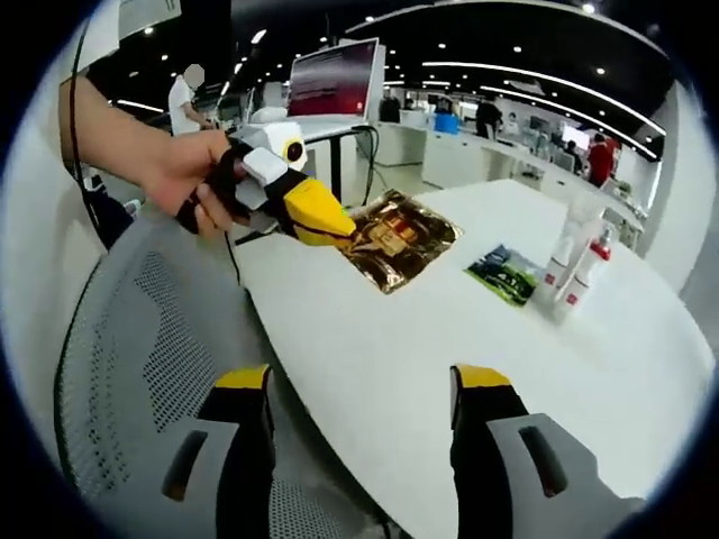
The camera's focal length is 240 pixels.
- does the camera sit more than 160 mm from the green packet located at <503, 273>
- yes
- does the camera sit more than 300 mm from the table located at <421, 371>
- no
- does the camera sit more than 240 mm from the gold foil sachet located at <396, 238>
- no
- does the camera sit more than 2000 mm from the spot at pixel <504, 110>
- yes
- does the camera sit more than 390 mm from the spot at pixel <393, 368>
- no
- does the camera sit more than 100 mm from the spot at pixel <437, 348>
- yes
